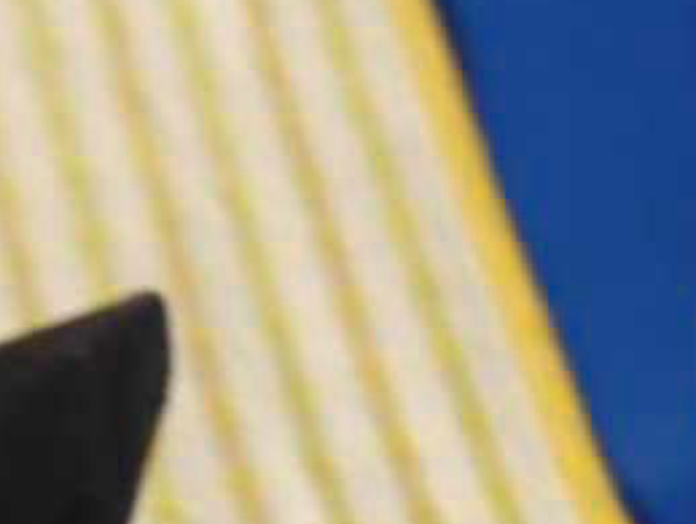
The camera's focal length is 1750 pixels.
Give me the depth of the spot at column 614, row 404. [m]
About 0.301 m.
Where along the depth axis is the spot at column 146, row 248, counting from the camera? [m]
About 0.314 m.
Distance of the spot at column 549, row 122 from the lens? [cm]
About 32.6 cm.
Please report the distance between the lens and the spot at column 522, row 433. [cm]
About 29.9 cm.
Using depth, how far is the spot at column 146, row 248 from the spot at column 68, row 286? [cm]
About 1.5 cm.
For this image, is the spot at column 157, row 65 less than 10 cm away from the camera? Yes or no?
No.
